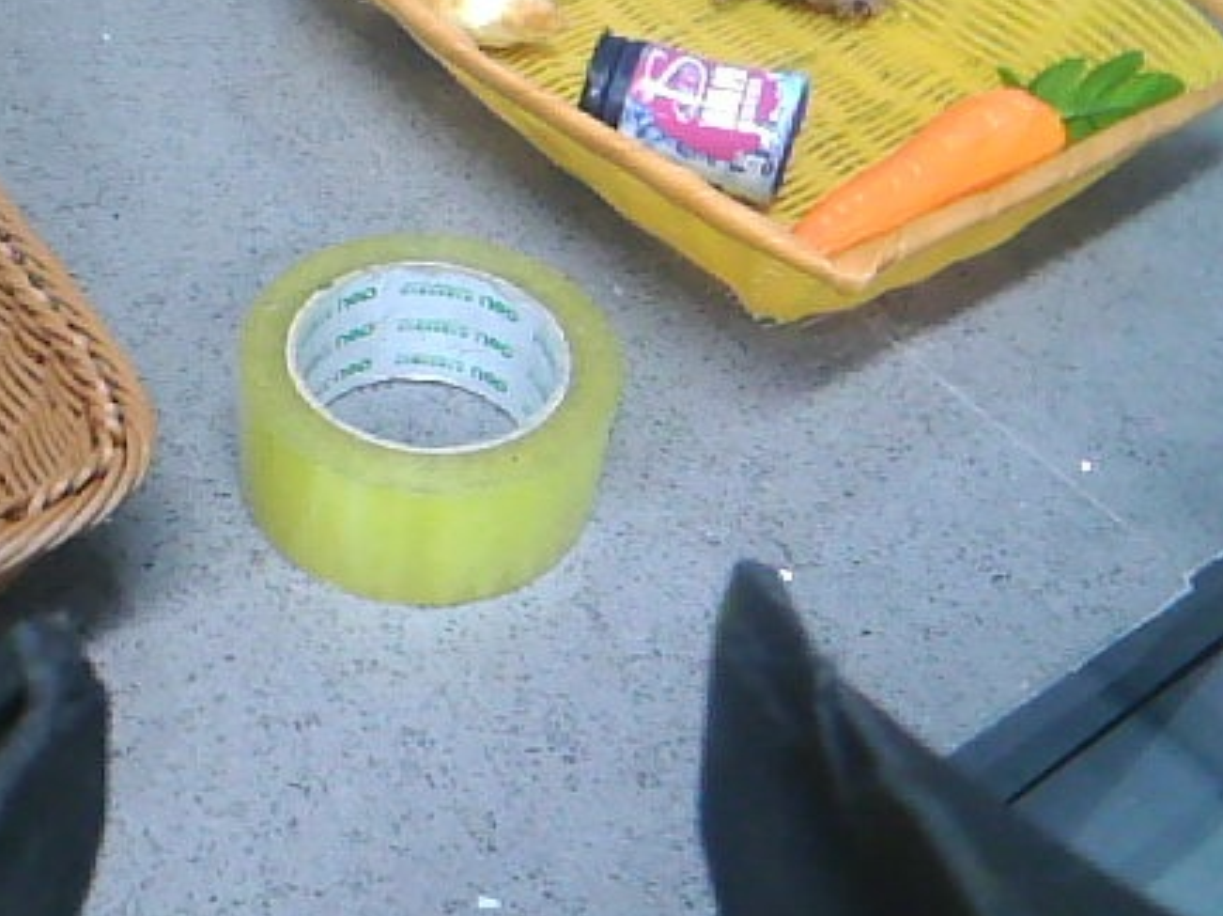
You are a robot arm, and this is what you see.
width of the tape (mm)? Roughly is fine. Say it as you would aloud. One hundred millimetres.
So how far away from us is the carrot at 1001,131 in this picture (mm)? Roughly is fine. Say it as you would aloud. Five hundred three millimetres.
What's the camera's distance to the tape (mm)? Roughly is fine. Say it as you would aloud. Three hundred sixty-six millimetres.
